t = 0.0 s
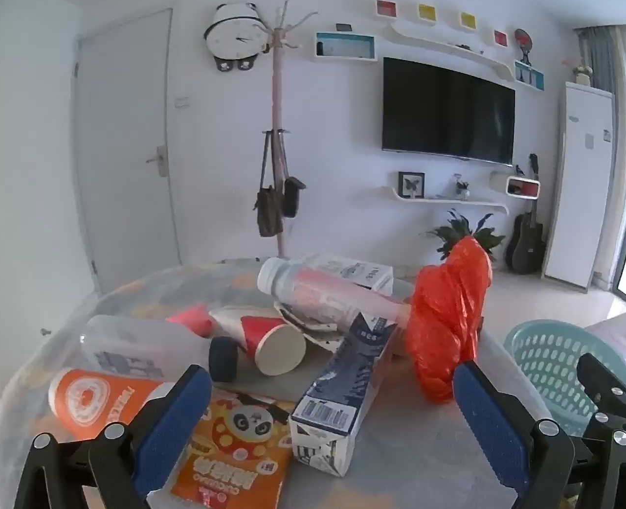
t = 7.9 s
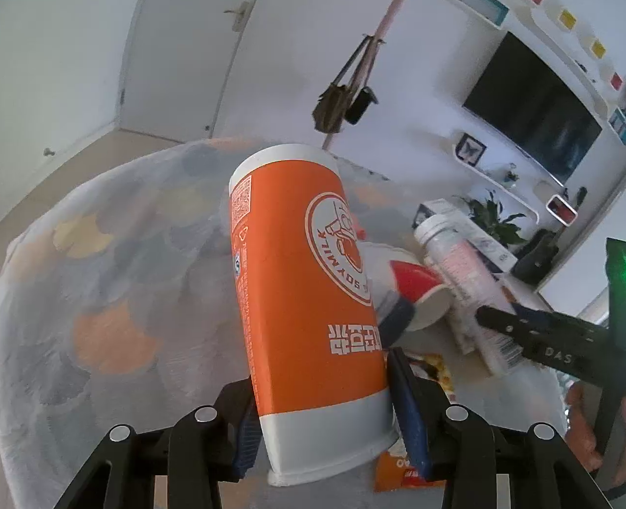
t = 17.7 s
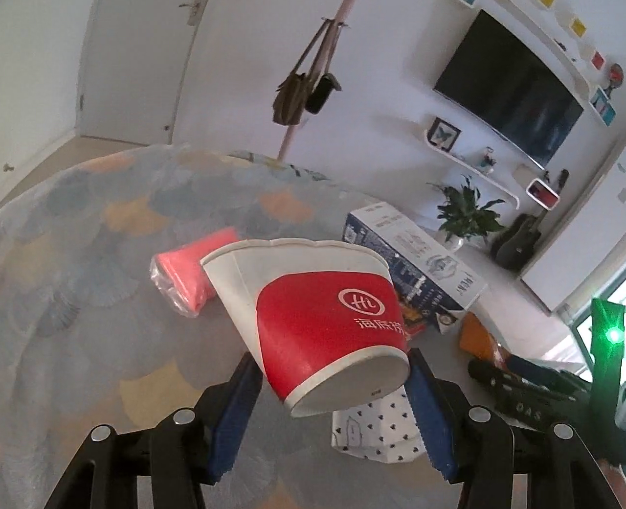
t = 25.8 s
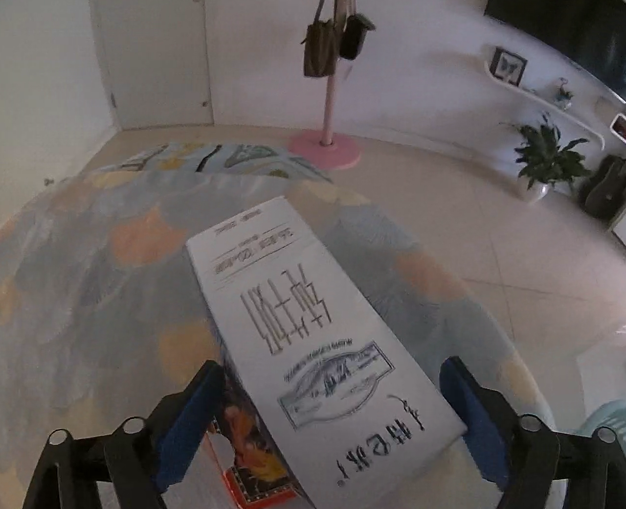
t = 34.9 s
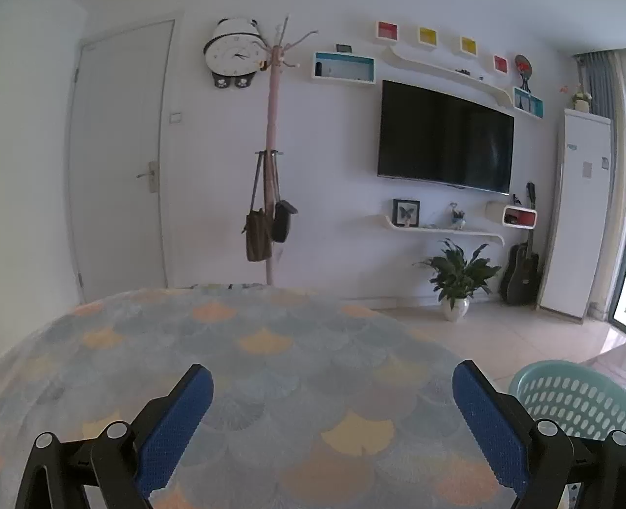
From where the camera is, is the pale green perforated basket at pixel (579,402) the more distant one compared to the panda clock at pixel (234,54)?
Nope.
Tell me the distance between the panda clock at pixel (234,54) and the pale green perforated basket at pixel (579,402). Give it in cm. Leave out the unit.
209.6
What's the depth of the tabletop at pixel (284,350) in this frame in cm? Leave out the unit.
30.7
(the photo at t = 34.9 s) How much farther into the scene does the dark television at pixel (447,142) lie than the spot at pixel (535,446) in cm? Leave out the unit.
169.1
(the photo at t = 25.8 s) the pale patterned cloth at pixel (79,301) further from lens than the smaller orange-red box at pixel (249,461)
Yep.
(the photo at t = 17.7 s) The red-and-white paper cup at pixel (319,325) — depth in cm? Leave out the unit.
9.1
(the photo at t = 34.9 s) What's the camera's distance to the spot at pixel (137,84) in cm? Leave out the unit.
148.0
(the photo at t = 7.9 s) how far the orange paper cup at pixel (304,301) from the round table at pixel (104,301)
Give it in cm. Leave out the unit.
14.9
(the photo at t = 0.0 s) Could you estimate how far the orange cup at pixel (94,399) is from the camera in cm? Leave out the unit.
15.5
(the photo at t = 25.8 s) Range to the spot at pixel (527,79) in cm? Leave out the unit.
109.3
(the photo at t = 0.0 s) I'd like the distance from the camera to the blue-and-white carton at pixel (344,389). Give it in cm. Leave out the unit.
18.1
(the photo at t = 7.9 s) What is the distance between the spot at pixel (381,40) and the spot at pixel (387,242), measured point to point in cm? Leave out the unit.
137.4
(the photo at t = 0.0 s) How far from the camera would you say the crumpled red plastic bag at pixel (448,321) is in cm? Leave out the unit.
21.2
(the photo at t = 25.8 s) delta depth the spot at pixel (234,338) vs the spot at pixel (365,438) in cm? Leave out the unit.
2.5
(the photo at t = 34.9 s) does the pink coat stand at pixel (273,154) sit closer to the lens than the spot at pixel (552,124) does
Yep.
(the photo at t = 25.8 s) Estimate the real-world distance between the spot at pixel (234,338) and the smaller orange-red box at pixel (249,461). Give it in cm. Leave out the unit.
5.4
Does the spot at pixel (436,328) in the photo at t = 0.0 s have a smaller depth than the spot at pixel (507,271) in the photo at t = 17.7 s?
Yep.
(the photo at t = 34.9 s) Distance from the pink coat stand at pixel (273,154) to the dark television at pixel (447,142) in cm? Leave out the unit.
110.8
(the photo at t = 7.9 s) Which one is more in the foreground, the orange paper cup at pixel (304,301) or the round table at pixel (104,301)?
orange paper cup
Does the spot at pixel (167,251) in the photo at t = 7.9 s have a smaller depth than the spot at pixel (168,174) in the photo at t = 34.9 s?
Yep.
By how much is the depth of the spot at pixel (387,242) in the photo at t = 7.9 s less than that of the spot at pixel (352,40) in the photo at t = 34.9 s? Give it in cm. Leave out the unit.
121.0
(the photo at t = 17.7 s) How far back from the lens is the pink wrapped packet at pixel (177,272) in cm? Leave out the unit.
17.9
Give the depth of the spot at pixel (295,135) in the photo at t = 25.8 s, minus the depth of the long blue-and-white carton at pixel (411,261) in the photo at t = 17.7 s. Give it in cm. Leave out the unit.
136.3
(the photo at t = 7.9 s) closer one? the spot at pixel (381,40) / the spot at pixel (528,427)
spot at pixel (528,427)
